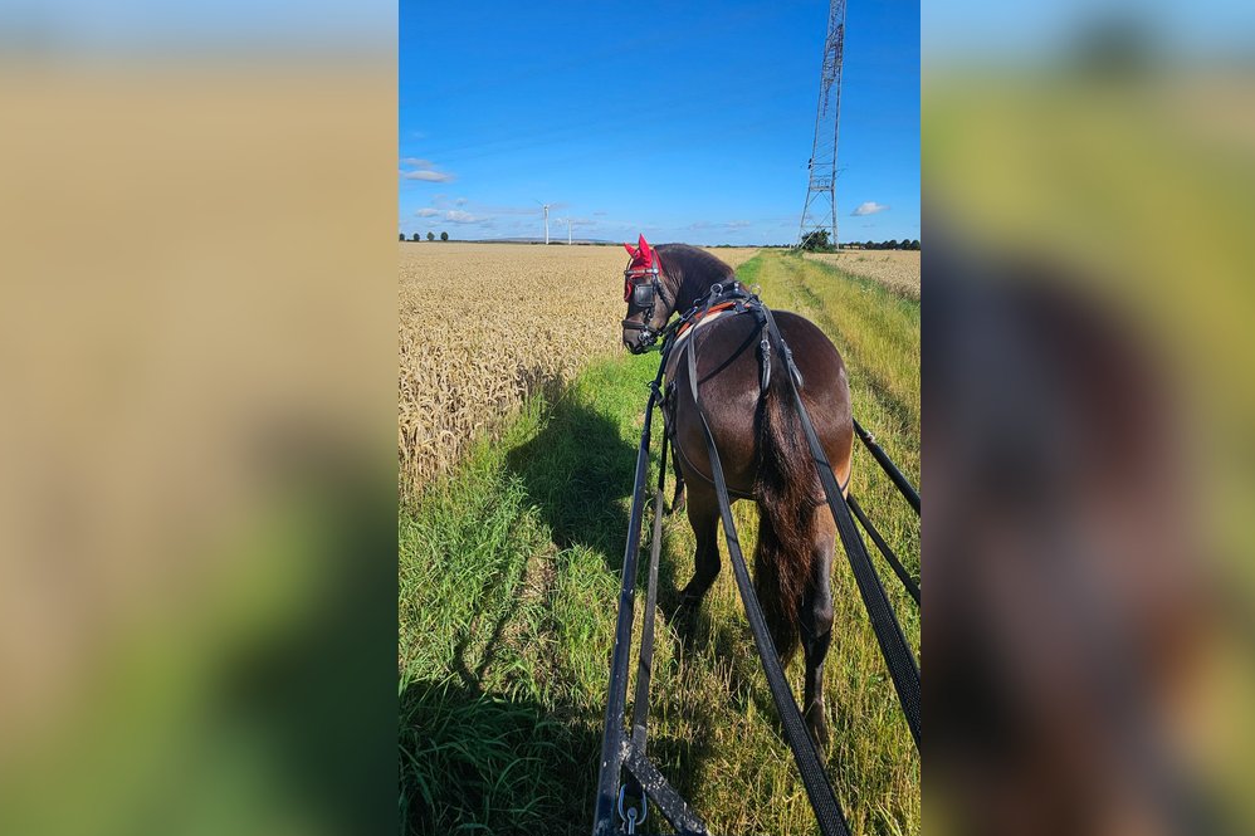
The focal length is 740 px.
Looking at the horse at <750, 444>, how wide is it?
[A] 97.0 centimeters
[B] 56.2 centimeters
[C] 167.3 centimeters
B
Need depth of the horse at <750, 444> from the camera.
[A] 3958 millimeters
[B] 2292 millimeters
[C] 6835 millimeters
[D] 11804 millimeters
B
